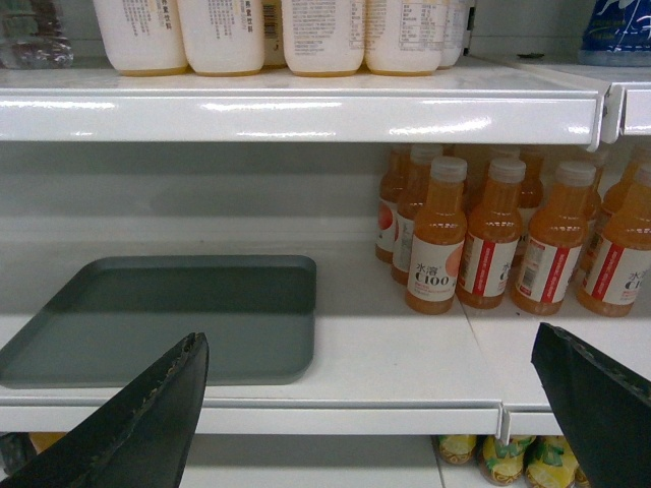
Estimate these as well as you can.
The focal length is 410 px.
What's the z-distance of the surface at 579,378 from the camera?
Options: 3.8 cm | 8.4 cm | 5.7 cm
8.4 cm
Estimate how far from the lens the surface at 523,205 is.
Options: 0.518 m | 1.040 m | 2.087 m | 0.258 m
0.518 m
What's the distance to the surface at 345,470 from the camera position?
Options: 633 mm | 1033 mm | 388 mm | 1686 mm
633 mm
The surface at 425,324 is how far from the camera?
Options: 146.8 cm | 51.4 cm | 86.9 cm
51.4 cm
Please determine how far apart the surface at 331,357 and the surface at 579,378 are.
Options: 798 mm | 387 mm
387 mm
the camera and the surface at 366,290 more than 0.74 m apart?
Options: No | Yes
No
